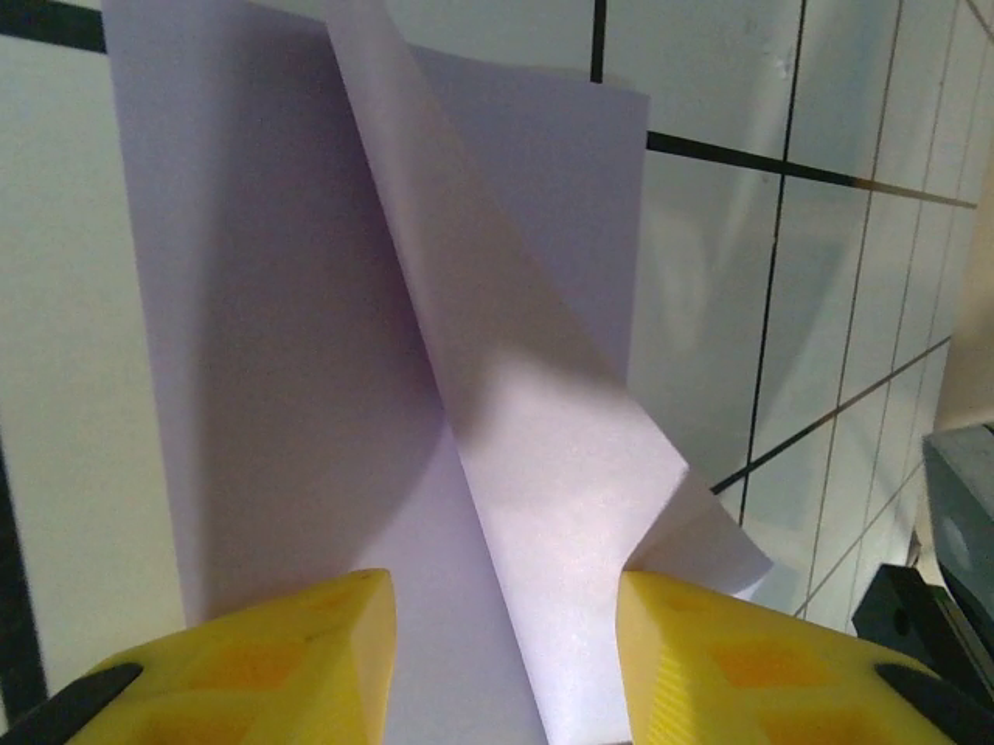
From the fingertips, how far forward (along the gripper axis) is the paper located at [316, 458] (centimetres)? Reply in plain English.
Answer: Looking down the gripper's axis, the fingertips are behind the paper located at [316, 458] by 0.6 cm.
Tell me the sideways distance I'd have to cover to line up with the paper located at [316, 458]. In centimetres, please. Reply in plain English.
Answer: Compared with the fingertips, the paper located at [316, 458] sits off to the side by 2.7 cm left.
What is the up/down distance the TCP must travel in the tool frame to align with the paper located at [316, 458] (centimetres)? Reply in plain English.
Answer: The vertical component of the paper located at [316, 458]'s offset from the gripper axis, in the wrist image, is 2.2 cm up.
